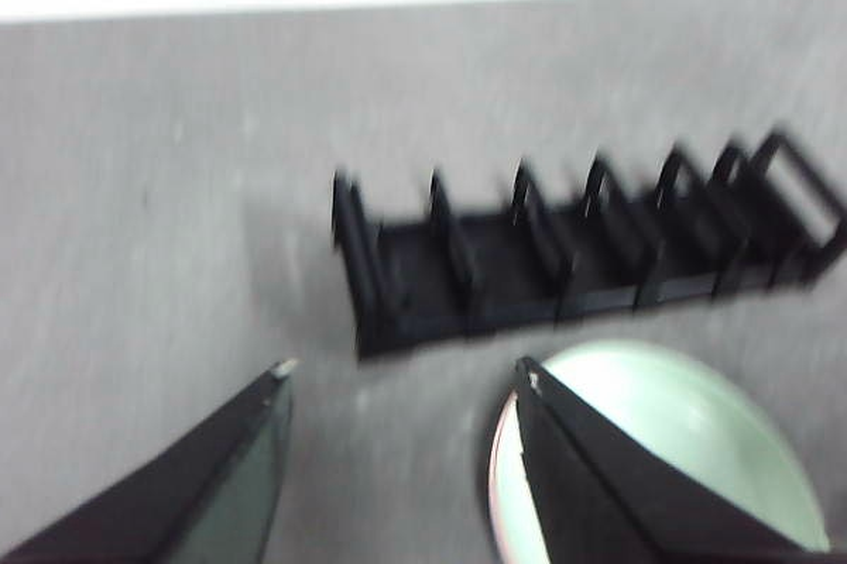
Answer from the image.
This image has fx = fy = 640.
The TCP, moving up or down in the tool frame to center on the green plate at (692, 439), needs to go twenty-three centimetres down.
The lateral move that lines the hand up with the black dish rack at (565, 261) is eleven centimetres to the right.
In the pointing direction, the distance still to close between the jaws and the green plate at (692, 439) is twenty-seven centimetres.
The green plate at (692, 439) lies to the gripper's right.
